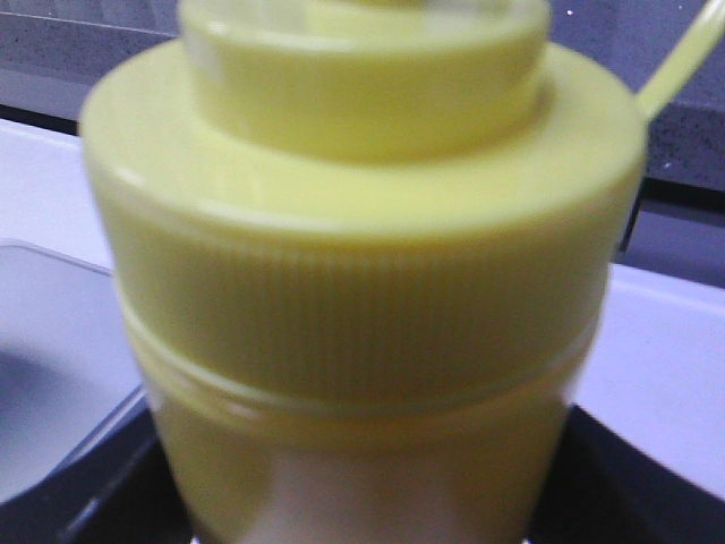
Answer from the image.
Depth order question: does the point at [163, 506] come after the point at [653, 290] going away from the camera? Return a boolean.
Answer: False
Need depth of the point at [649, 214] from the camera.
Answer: 0.315 m.
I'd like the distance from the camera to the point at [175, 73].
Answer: 0.068 m.
